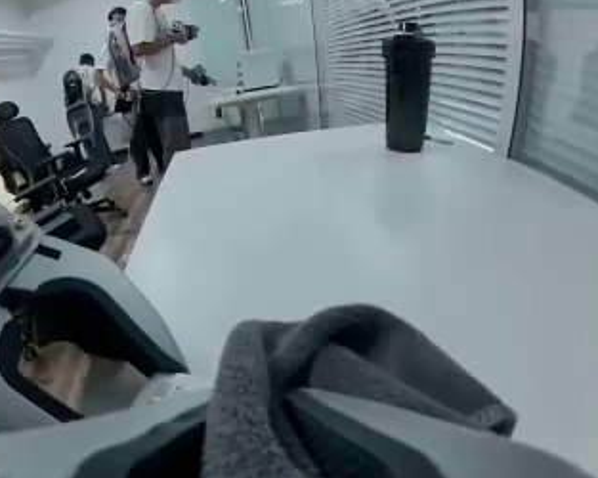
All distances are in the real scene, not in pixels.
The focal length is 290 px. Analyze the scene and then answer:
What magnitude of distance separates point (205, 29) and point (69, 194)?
307.2cm

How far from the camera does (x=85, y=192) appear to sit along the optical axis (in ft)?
6.335

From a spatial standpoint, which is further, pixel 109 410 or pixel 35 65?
pixel 35 65

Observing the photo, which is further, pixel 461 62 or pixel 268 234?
pixel 461 62

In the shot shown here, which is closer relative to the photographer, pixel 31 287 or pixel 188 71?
pixel 31 287

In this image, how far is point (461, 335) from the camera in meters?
0.177

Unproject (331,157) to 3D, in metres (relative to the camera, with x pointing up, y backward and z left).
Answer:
(0.138, -0.485, -0.057)

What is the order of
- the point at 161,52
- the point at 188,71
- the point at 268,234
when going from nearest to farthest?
the point at 268,234 → the point at 161,52 → the point at 188,71

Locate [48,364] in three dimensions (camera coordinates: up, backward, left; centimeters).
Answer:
(-59.2, -98.2, 115.4)

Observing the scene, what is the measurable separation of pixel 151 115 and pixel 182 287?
6.920 ft

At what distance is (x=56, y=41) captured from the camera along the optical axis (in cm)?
283.6

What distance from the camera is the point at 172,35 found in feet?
5.224

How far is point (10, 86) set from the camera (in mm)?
2633

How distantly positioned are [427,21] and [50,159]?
2.266 m

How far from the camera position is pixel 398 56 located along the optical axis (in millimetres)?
407

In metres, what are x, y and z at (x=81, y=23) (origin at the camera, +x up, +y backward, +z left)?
(3.177, -2.895, 3.009)

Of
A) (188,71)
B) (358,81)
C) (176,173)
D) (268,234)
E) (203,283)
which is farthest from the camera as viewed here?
(188,71)

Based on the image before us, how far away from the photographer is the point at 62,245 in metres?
0.131

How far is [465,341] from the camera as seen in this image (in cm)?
17.3

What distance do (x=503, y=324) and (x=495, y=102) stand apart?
0.470 metres

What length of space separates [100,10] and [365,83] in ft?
14.881

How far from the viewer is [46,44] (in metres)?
2.792

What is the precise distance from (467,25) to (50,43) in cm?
514.2
